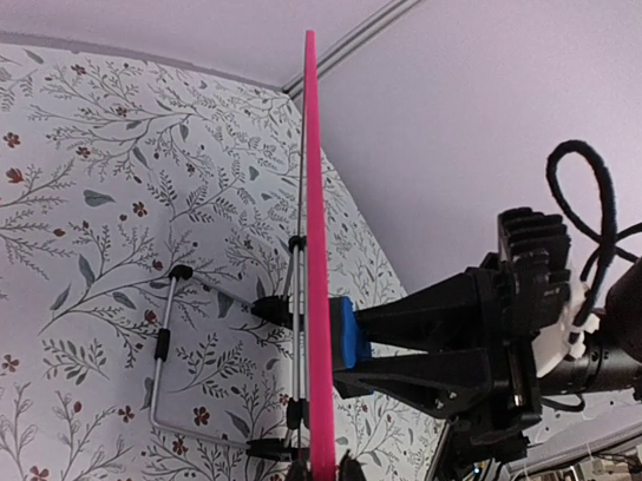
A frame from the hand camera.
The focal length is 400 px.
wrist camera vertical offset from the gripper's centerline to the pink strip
0.019 m up

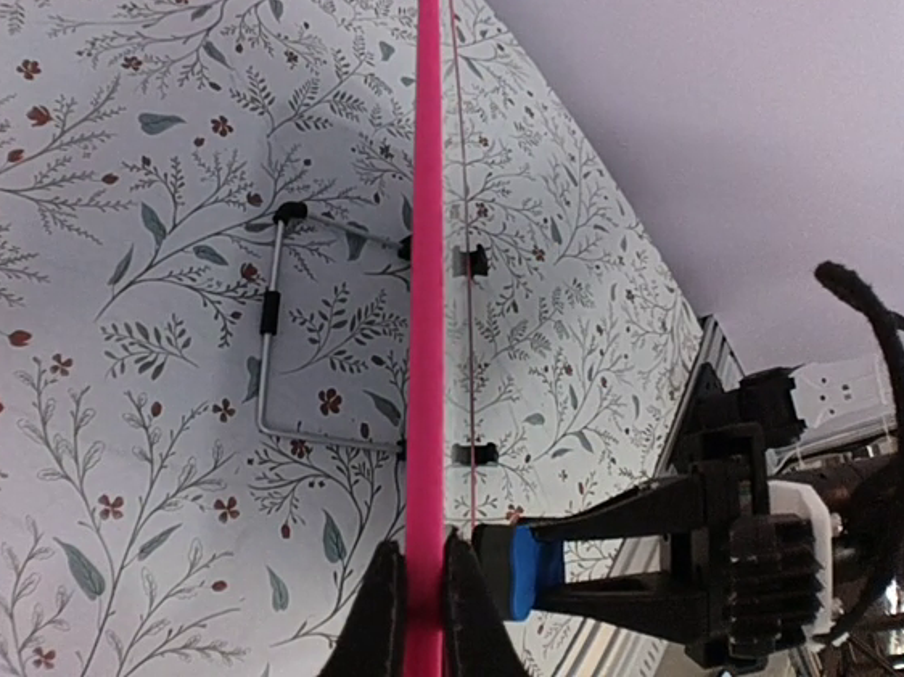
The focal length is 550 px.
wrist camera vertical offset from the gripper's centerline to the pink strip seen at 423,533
0.016 m up

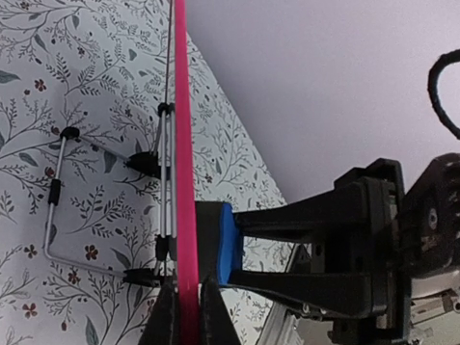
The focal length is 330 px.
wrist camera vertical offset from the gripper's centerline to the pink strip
0.012 m up

